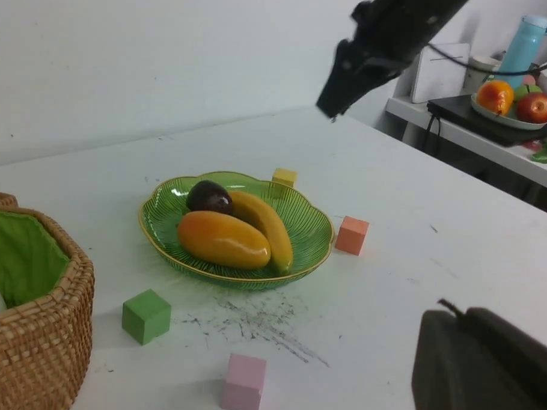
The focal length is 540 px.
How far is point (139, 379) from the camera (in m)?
0.52
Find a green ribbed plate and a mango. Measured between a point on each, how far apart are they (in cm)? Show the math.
Green ribbed plate: pixel (162, 210), depth ≈ 73.2 cm
Mango: pixel (219, 238), depth ≈ 63.0 cm
Difference in the image plane ≈ 8.8 cm
Depth difference = 73.2 − 63.0 = 10.2 cm
Distance = √(difference in the image plane² + depth difference²) = √(8.8² + 10.2²) = 13.5 cm
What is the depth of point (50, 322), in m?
0.40
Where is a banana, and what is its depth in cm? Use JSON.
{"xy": [253, 211], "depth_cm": 69.8}
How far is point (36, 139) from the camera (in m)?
0.85
